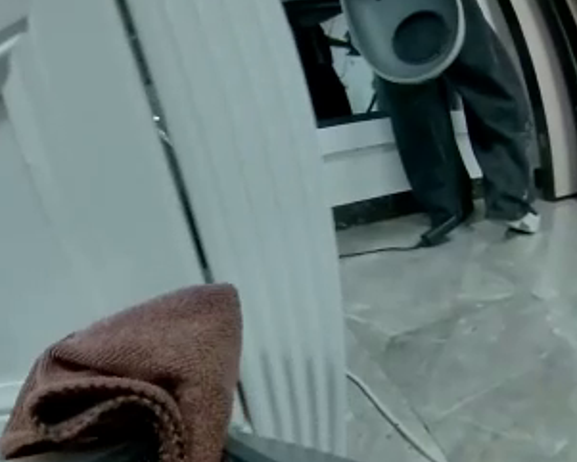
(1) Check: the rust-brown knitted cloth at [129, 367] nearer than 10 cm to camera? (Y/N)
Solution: Y
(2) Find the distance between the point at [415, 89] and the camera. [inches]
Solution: 36.3 in
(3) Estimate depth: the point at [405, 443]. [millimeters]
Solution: 305 mm
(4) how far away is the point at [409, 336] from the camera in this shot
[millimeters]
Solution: 506 mm
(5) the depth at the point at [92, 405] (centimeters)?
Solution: 5.7 cm
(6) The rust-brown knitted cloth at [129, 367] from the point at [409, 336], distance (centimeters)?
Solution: 53.2 cm
